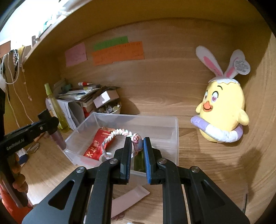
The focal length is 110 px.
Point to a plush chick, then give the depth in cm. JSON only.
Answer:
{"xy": [222, 112], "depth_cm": 18.3}

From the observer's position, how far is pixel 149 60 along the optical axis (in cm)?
31.2

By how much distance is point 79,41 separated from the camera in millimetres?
326

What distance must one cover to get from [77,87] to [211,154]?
598 millimetres

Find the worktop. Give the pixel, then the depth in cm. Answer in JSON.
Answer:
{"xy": [207, 163], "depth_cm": 19.8}

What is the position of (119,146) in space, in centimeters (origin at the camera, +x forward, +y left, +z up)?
(29.5, 4.7, -9.2)

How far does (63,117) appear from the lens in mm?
367

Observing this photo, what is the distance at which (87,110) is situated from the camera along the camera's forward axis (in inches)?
14.48

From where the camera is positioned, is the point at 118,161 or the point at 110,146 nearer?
the point at 118,161

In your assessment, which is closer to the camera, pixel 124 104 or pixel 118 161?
pixel 118 161

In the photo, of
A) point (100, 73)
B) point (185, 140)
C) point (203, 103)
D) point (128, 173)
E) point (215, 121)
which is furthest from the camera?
point (100, 73)

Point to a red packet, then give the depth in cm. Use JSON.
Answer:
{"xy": [98, 145], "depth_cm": 28.7}

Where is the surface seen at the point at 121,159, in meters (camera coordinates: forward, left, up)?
(0.081, 0.012, -0.037)

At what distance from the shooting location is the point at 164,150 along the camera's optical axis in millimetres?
265

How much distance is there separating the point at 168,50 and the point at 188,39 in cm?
7.8

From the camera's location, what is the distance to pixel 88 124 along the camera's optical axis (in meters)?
0.300

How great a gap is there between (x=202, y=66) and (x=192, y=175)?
1.090 ft

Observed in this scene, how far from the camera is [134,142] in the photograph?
0.385ft

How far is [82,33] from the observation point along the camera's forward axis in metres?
0.243

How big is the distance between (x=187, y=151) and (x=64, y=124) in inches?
18.10

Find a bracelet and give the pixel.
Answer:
(117, 136)
